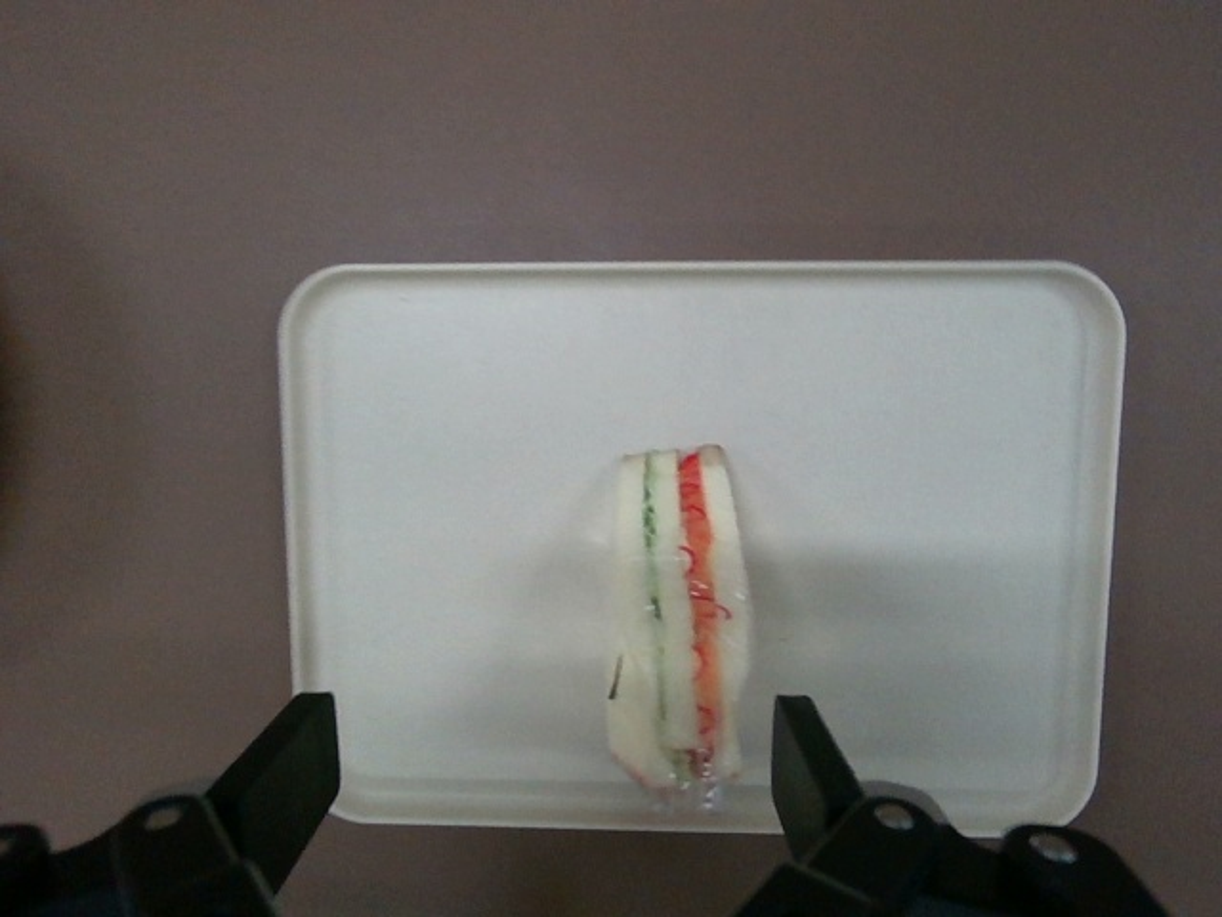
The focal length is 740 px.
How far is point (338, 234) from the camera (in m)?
0.342
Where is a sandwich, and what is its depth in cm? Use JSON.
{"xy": [674, 619], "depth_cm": 29.5}
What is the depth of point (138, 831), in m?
0.100
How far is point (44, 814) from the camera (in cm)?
37.3
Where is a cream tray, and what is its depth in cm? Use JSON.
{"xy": [440, 461], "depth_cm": 34.7}
